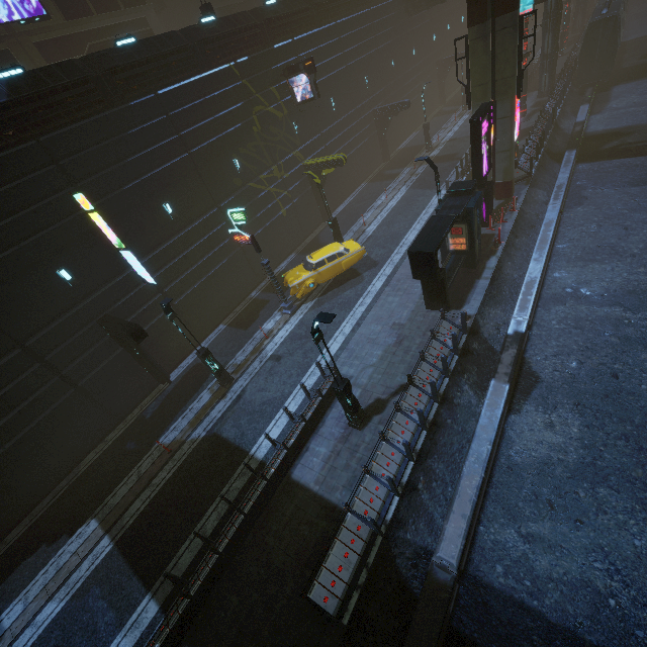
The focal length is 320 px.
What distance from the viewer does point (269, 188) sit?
22688mm

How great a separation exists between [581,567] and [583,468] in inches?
108

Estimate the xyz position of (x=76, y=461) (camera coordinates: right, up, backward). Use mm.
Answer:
(-12183, -6802, -15945)

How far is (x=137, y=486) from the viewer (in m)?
13.7

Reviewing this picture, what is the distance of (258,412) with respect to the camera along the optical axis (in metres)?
14.5

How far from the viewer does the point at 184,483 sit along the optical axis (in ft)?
42.8

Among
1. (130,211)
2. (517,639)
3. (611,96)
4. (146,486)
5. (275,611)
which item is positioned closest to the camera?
(517,639)

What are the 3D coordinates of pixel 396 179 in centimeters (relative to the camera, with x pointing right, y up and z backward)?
(666, 1308, -2938)

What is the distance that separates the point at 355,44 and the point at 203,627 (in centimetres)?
3821

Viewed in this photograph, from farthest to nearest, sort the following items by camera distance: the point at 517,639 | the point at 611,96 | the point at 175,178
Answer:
the point at 611,96 > the point at 175,178 > the point at 517,639

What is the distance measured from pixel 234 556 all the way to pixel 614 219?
23.9 meters

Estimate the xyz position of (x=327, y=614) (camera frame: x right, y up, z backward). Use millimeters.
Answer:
(84, -6903, -7684)

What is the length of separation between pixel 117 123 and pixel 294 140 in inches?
493

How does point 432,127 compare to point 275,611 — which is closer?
point 275,611

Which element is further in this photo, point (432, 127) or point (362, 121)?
point (432, 127)

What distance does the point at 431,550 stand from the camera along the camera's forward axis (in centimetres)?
963

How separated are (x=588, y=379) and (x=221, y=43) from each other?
25240 mm

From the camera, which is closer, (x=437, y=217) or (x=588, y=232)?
(x=437, y=217)

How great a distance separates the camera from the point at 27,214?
43.0ft

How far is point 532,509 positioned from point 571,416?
11.9 ft

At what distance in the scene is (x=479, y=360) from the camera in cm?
1357

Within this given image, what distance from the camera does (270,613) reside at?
29.5ft

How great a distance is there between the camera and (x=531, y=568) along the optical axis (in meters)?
8.70
